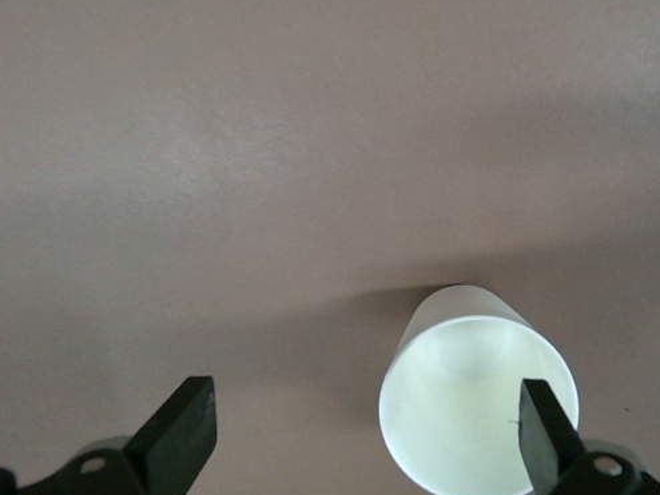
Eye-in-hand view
What's the left-right separation from the fingertips to the cup? Answer in centimeters. -> right 5 cm
how far forward must the claw go to be level with the cup
Answer in centimeters. -> around 11 cm
